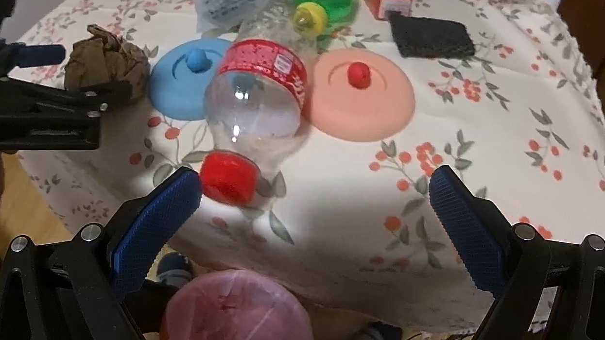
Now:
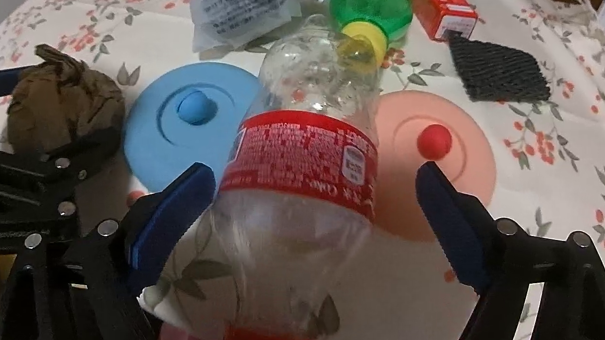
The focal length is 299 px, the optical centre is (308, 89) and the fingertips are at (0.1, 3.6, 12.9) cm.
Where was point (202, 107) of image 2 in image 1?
[202, 60]
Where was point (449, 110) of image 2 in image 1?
[379, 61]
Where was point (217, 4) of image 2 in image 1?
out of view
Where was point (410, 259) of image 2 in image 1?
[339, 151]
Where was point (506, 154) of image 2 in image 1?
[429, 92]
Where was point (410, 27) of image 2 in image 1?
[359, 11]
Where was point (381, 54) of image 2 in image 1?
[321, 23]
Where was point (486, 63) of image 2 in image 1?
[417, 30]
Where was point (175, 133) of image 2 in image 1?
[184, 78]
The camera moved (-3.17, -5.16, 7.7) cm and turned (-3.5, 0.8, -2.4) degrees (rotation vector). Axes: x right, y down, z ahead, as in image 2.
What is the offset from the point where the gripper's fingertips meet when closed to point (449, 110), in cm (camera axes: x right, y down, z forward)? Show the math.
Match in image 1: (379, 61)
Lens distortion: too large to triangulate
Depth ≈ 17.1 cm
Right of the camera ≈ 8.8 cm
Down from the camera ≈ 1.3 cm
Offset = (right, down, depth) - fingertips = (8.8, 1.3, 17.1) - (0.1, 3.6, 12.9) = (8.7, -2.3, 4.2) cm
Would closing now pinch that exact spot? no
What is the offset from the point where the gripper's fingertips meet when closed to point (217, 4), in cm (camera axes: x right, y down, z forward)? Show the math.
Match in image 1: out of view, so can't triangulate
Depth ≈ 18.5 cm
Right of the camera ≈ -6.0 cm
Down from the camera ≈ -5.6 cm
Offset = (right, down, depth) - fingertips = (-6.0, -5.6, 18.5) - (0.1, 3.6, 12.9) = (-6.1, -9.2, 5.6) cm
Would closing now pinch that exact spot? no
